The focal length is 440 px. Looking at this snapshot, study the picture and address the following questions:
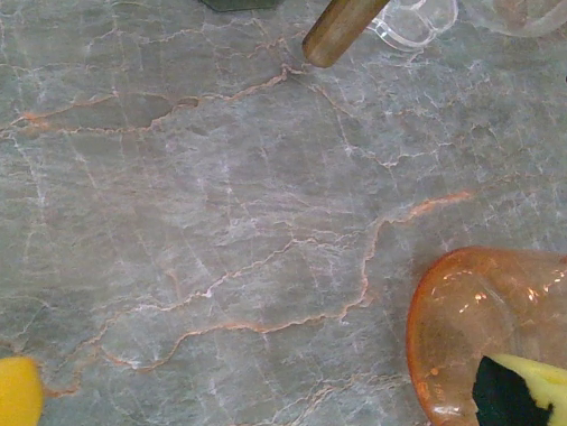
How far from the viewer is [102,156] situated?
176 millimetres

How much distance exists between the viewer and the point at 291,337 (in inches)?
7.81

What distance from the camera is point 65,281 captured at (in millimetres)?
160

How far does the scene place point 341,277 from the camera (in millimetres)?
218

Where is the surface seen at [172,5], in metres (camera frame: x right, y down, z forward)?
(-0.053, -0.100, 0.207)

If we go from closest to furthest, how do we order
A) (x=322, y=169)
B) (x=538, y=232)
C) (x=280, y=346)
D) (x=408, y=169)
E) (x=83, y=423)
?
(x=83, y=423), (x=280, y=346), (x=322, y=169), (x=408, y=169), (x=538, y=232)

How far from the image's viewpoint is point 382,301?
0.743 feet

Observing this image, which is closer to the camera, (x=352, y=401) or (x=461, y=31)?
(x=352, y=401)

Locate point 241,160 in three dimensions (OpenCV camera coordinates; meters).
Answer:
(-0.020, -0.024, 0.206)

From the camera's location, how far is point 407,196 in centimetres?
25.0

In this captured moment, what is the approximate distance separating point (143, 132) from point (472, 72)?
22.6cm

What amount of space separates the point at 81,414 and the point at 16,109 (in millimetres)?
118

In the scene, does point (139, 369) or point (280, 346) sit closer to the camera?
point (139, 369)

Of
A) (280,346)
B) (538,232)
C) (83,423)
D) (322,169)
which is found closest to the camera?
(83,423)

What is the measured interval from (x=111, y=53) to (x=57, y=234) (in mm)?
83

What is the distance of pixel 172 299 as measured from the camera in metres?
0.177

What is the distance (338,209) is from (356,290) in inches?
1.64

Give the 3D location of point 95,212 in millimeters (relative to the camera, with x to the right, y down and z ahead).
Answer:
(-75, 0, 170)

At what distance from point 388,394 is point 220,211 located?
120 mm

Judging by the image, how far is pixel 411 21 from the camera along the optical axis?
272mm

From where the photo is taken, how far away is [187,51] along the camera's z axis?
206 mm

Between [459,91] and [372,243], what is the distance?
130mm

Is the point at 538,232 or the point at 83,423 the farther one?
the point at 538,232
